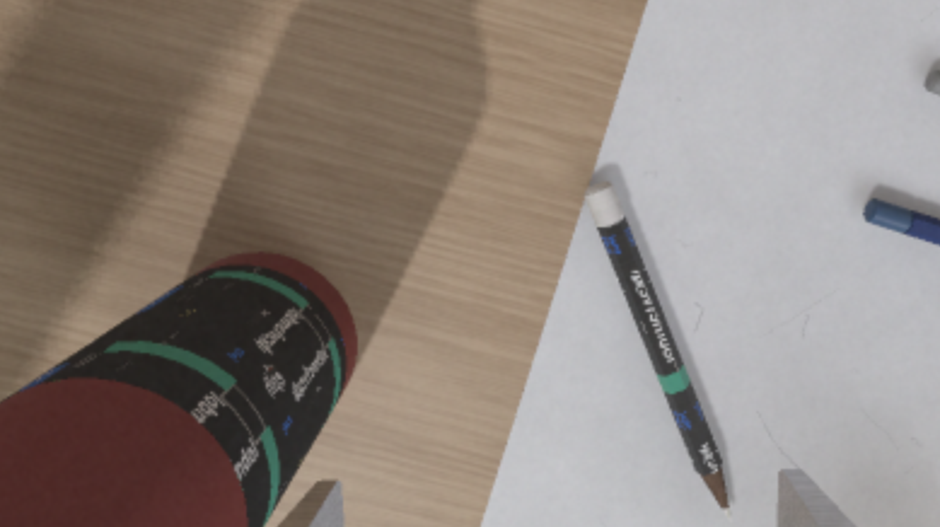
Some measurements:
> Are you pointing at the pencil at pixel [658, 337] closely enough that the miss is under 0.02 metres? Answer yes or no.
No.
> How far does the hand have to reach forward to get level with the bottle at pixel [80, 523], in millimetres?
Approx. 10 millimetres.
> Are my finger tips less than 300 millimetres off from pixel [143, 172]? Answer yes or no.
Yes.
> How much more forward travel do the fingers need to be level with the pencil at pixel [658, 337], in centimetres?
Approx. 12.9 centimetres.
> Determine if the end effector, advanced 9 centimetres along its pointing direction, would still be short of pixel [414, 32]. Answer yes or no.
Yes.
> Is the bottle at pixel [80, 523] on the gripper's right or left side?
Left.
